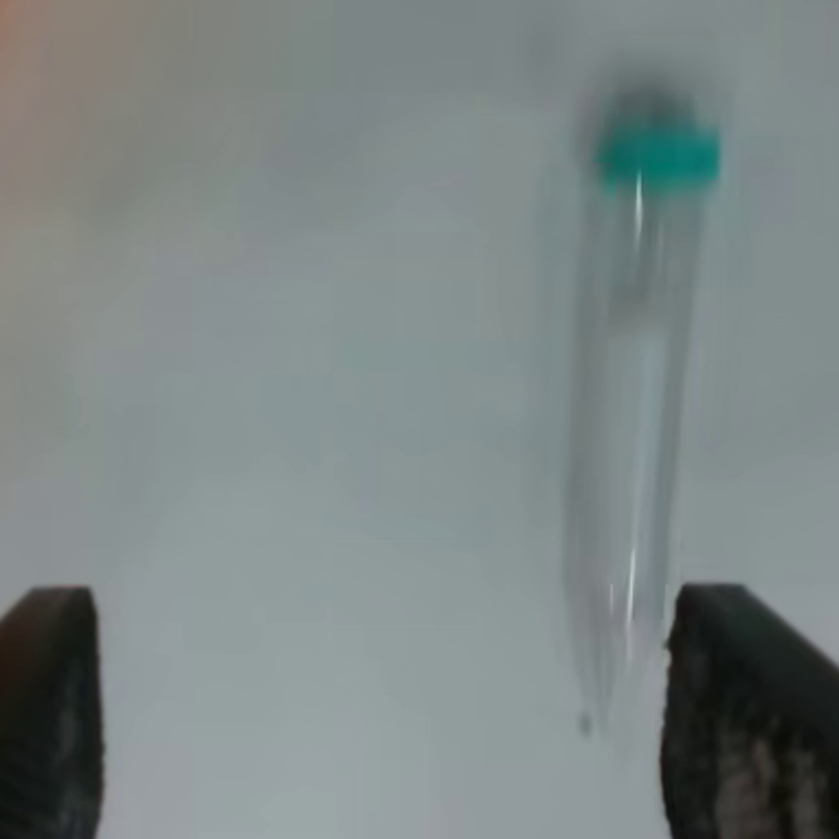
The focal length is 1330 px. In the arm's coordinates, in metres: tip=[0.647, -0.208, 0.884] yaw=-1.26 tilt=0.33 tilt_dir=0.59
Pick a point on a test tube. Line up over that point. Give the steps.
Test tube: pixel (631, 405)
Where the gripper would land: (392, 438)
Offset right in the image ≈ 0.045 m
Offset up in the image ≈ 0.007 m
Image right, in the arm's axes = (cos(yaw), sin(yaw)) = (cos(-1.26), sin(-1.26)) = (0.306, -0.952)
Image up, in the arm's axes = (-sin(yaw), cos(yaw)) = (0.952, 0.306)
Move = offset right × image right + offset up × image up = 0.045 × (0.306, -0.952) + 0.007 × (0.952, 0.306) = (0.020, -0.041) m
New position = tip + move = (0.647, -0.208) + (0.020, -0.041) = (0.667, -0.249) m
Distance to move = √(0.020² + (-0.041)²) = 0.046 m
Lined up before the move (within 0.02 m)? 0.046 ≥ 0.02, so no
